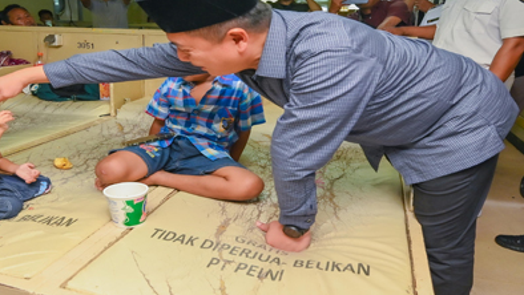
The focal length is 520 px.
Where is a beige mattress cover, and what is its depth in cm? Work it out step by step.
Pixel: (273, 279)
Edges: (79, 271), (411, 269)
Span in the image = √((411 − 79)² + (271 − 269)²) = 332 px
Physical span ≈ 71.5 cm
Distance = focal length × physical span ÷ span in the image = 520 × 71.5 ÷ 332 = 112.0 cm
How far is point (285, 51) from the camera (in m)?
1.059
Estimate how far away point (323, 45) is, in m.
1.014
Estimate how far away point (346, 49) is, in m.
1.008
